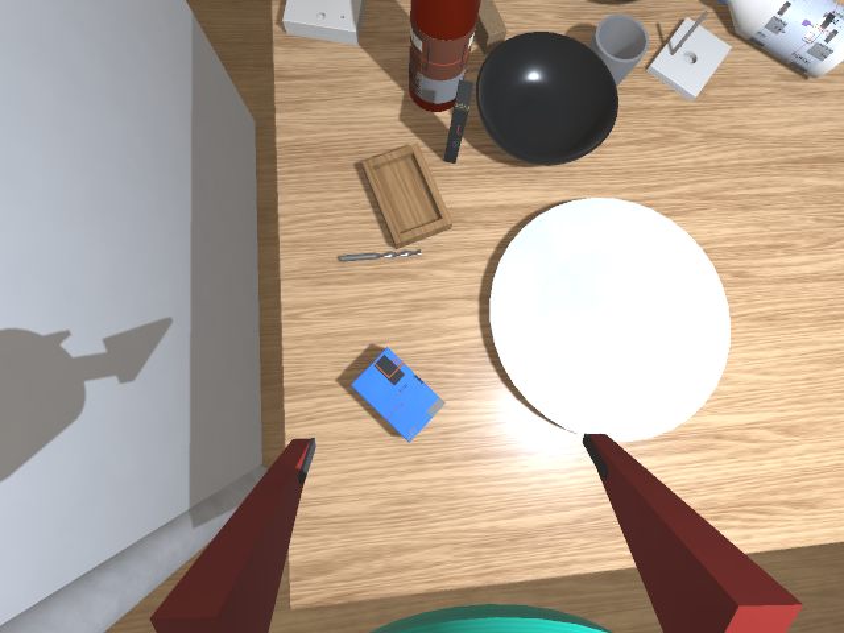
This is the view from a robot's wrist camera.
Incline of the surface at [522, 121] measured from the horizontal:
0°
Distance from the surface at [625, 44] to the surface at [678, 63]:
78 mm
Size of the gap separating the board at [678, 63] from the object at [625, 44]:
32 mm
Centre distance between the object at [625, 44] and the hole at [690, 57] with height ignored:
113 mm
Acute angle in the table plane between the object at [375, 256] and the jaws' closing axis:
5°
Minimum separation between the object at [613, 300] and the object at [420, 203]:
64 mm
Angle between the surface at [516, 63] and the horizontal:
52°
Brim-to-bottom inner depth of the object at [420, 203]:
9 mm
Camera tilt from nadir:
10°
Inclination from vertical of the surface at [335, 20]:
90°
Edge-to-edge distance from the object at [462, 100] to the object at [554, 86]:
14 mm
